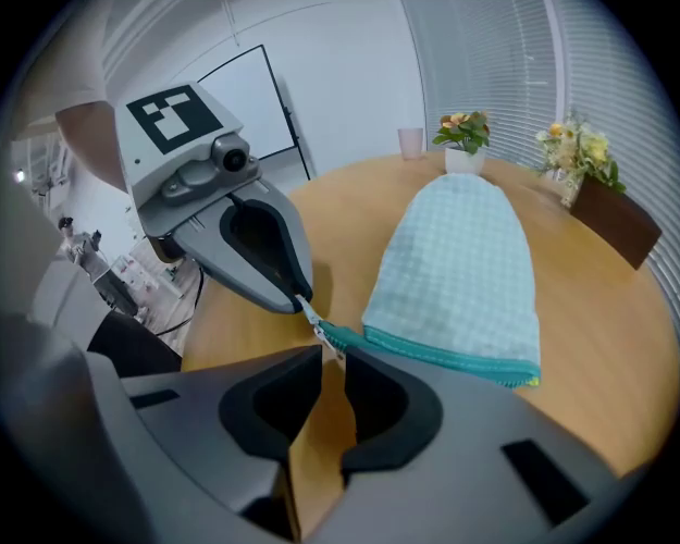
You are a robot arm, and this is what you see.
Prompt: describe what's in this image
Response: Two grey grippers work at the zipper end of a light blue checkered pouch on a round wooden table, with flowers and a cup behind it and blinds and a whiteboard in the background.

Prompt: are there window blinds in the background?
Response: Yes, on the right side.

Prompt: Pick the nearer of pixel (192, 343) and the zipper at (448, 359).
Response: the zipper at (448, 359)

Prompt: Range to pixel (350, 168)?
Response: 50.9 centimeters

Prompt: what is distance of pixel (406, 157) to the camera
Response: 45.9 centimeters

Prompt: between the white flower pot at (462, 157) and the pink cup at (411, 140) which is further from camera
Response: the pink cup

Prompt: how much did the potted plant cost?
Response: Can't tell from the photo.

